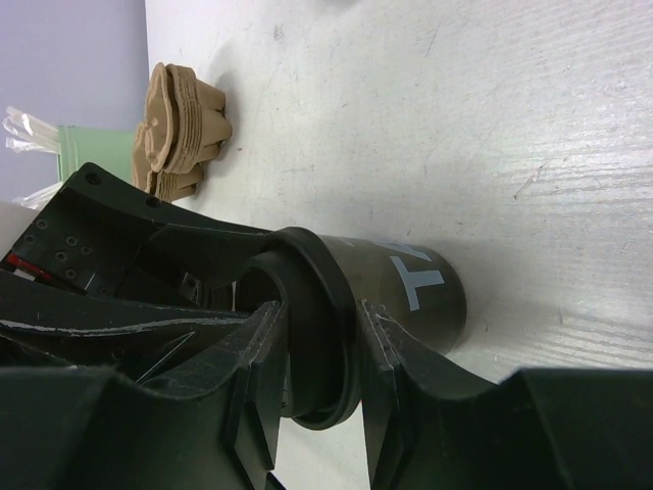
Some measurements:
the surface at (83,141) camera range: 57.7 cm
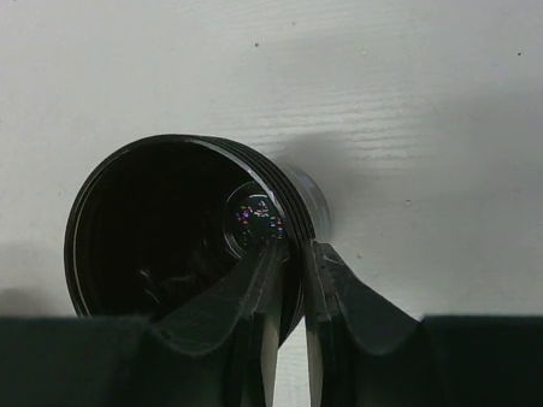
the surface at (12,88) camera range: 31.9 cm
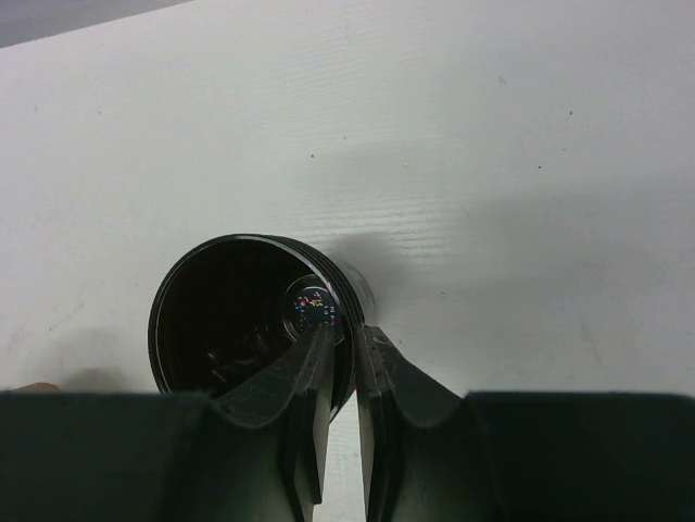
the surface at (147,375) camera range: 31.6 cm
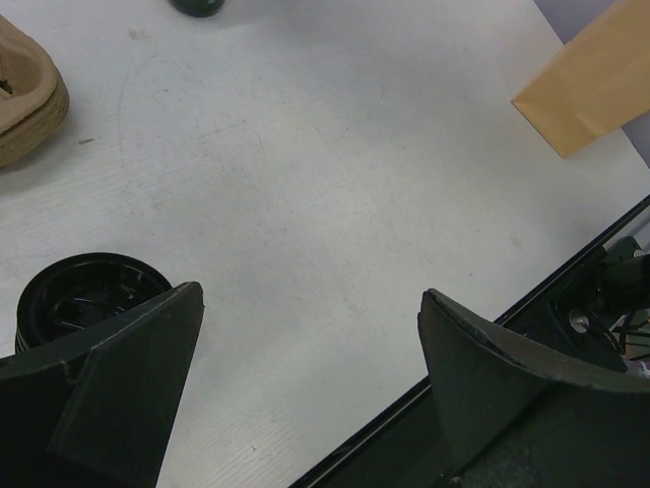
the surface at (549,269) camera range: 49.4 cm
